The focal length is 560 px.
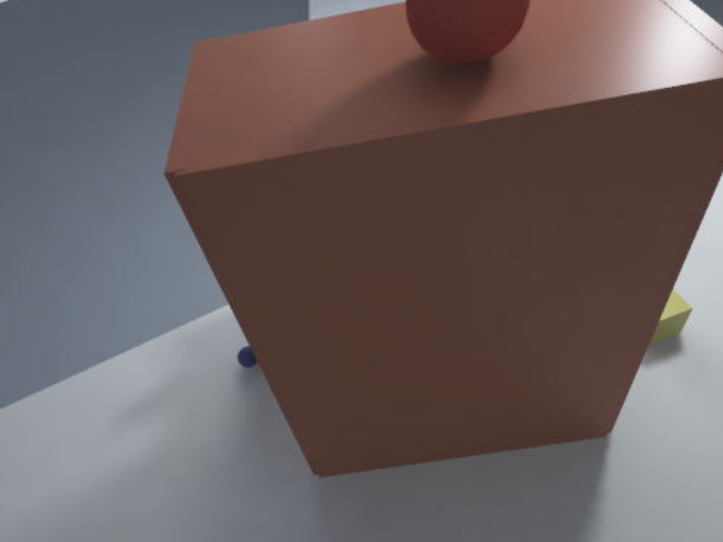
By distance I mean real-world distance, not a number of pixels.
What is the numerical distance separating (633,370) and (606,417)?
8.9 centimetres

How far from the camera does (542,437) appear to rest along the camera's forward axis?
60.4 cm

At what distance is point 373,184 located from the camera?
32.9 centimetres

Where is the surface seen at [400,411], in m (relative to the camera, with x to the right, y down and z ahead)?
(0.037, 0.134, 0.533)

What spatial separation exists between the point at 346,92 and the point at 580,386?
359mm

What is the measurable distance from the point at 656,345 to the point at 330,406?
42.2 centimetres

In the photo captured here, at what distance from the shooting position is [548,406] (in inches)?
21.79

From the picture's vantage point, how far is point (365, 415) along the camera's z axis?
53.2 cm

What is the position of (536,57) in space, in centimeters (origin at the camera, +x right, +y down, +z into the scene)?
(10.6, -12.9, 33.9)

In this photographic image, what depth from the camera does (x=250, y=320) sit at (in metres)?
0.41

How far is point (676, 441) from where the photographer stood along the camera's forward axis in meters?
0.60

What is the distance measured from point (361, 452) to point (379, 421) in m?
0.07

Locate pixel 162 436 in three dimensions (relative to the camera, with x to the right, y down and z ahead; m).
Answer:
(-0.249, 0.207, 0.689)

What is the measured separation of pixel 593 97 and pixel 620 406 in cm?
38.3

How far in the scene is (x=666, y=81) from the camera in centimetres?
30.5

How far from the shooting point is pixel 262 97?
13.95 inches

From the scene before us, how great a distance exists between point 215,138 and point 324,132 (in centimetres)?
6.7

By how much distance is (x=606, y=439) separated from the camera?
616 millimetres
